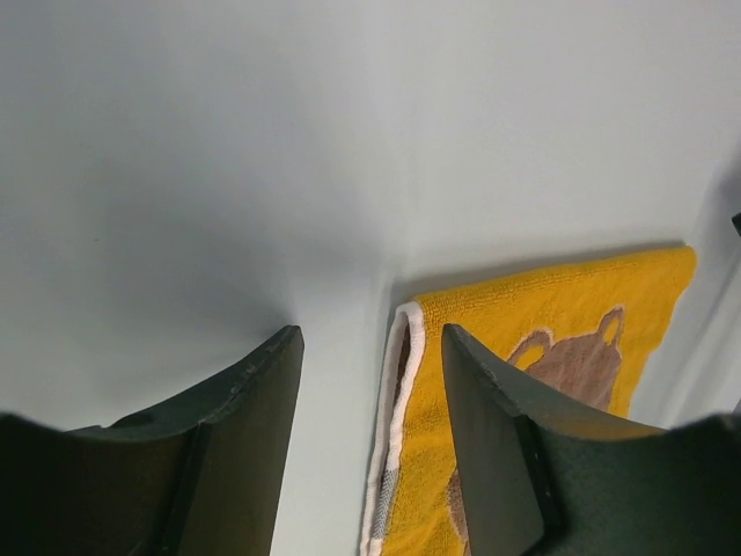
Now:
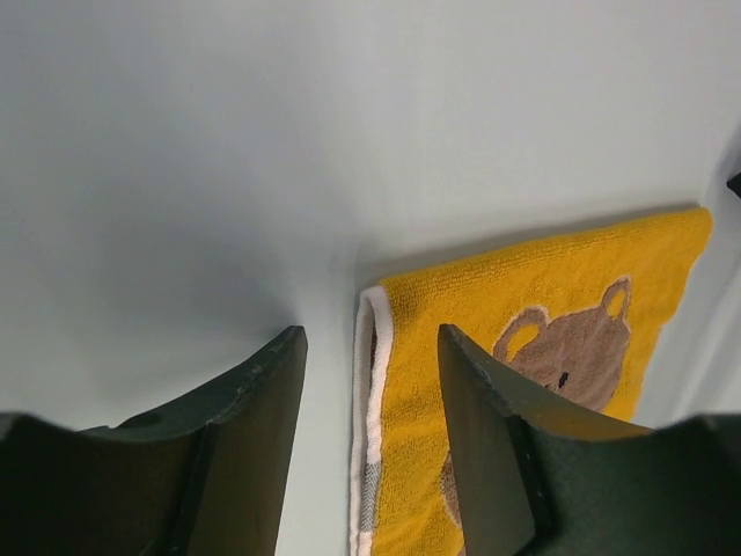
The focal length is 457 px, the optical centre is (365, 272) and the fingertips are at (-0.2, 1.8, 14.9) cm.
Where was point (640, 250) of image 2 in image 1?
[635, 282]
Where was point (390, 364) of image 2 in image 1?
[418, 375]
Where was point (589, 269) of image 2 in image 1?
[591, 297]
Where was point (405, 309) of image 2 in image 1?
[437, 324]
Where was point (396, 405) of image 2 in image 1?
[417, 415]
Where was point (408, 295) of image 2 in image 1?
[439, 312]
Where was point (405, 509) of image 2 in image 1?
[416, 517]
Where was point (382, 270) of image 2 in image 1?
[416, 287]
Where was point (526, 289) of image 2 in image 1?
[536, 312]
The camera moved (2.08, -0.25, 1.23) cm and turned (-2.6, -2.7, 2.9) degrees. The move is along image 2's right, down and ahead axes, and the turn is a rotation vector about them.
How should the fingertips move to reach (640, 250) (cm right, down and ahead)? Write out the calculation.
Same point in image 1: (635, 282)
Lens distortion: small
Corrected for the turn = (635, 282) rotated by (2.6, 2.7, -2.9) degrees = (665, 247)
Disparity in x = 665 - 640 = 25 px
Pixels from centre = 665 - 365 = 300 px
Depth = (focal length * move right - pixels from centre * move ahead) / disparity = (457 * 2.08 - 300 * 1.23) / 25 = (950.56 - 369) / 25 = 581.56 / 25 = 23.3 cm
Right of the camera: about 14.3 cm
Down from the camera: about -1.1 cm
From the fingertips = (right, down, depth) - fingertips = (14.3, -1.1, 23.3) - (-0.2, 1.8, 14.9) = (14.5, -2.9, 8.4) cm
If I closed now, would that point be between the fingertips? no
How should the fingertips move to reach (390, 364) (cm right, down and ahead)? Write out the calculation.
Same point in image 1: (418, 375)
Lens distortion: small
Corrected for the turn = (418, 375) rotated by (2.6, 2.7, -2.9) degrees = (444, 351)
Disparity in x = 444 - 390 = 54 px
Pixels from centre = 444 - 365 = 79 px
Depth = (focal length * move right - pixels from centre * move ahead) / disparity = (457 * 2.08 - 79 * 1.23) / 54 = (950.56 - 97.17) / 54 = 853.39 / 54 = 15.8 cm
Right of the camera = (x - centre x) * depth / focal length = (390 - 365) * 15.8 / 457 = 0.9 cm
Down from the camera = (y - centre y) * depth / focal length = (364 - 272) * 15.8 / 457 = 3.2 cm
From the fingertips = (right, down, depth) - fingertips = (0.9, 3.2, 15.8) - (-0.2, 1.8, 14.9) = (1.1, 1.4, 0.9) cm
If I closed now, would that point be between the fingertips? maybe
